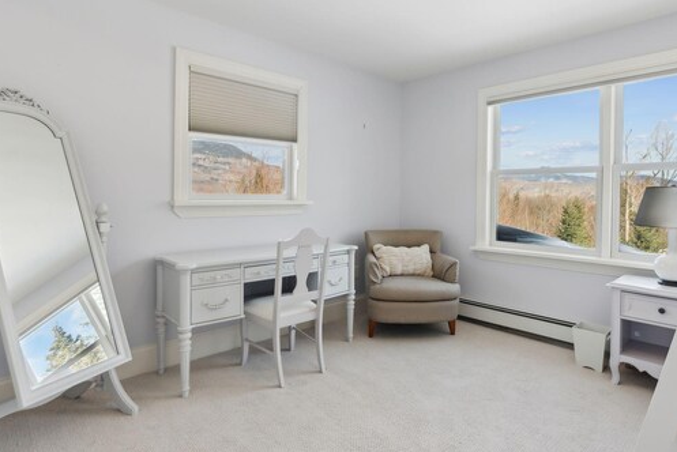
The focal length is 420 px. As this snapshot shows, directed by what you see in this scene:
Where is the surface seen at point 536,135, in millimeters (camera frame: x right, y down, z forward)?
(1739, -797, 3566)

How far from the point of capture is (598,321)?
10.3 ft

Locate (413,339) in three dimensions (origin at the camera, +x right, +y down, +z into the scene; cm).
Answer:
(62, 93, 348)

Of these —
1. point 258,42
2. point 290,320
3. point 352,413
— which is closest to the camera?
point 352,413

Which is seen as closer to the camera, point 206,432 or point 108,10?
point 206,432

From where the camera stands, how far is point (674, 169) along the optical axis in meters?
2.78

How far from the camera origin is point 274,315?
107 inches

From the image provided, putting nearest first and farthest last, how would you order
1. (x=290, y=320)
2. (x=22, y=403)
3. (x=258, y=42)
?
(x=22, y=403) < (x=290, y=320) < (x=258, y=42)

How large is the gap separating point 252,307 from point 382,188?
2034mm

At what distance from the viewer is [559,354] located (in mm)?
3126

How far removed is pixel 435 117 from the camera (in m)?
4.18

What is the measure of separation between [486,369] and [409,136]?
2.50m

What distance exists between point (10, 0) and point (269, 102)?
64.9 inches

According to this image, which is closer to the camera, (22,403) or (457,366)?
(22,403)

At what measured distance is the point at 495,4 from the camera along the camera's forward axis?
262 centimetres

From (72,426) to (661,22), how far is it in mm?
4330

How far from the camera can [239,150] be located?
333 centimetres

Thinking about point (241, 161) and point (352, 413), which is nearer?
point (352, 413)

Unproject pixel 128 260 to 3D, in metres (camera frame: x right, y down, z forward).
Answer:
(-1.35, 0.22, 2.84)

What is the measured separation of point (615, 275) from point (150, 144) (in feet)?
11.3

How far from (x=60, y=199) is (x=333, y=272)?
5.95 feet

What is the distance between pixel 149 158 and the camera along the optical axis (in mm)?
2878

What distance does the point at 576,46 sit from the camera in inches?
124
